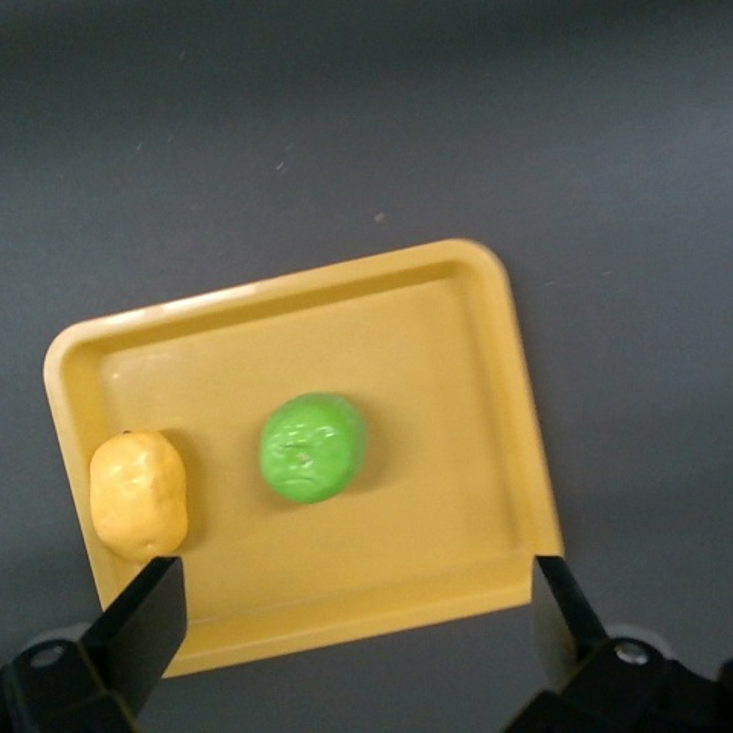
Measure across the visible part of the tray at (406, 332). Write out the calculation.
True span: about 26.3 cm
Opposite edges: (265, 281), (345, 641)
Apparent span = sqrt((345 - 265)^2 + (641 - 281)^2) = 369 px
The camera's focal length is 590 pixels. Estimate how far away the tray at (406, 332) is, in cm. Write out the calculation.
Depth = focal length * true span / apparent span = 590 * 26.3 / 369 = 42.1 cm
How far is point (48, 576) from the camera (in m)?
0.450
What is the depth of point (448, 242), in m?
0.406
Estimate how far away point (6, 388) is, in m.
0.441
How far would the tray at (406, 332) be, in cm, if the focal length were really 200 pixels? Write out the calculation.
Depth = focal length * true span / apparent span = 200 * 26.3 / 369 = 14.3 cm
